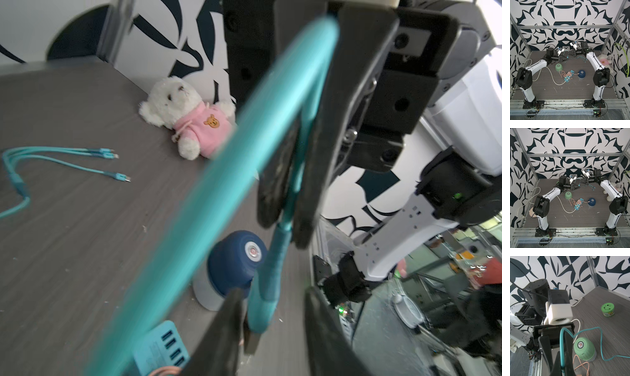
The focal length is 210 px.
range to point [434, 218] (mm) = 312
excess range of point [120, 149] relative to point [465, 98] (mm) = 245
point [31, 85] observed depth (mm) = 410
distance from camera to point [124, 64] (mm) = 627
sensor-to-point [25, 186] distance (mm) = 309
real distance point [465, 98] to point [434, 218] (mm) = 191
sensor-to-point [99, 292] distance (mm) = 285
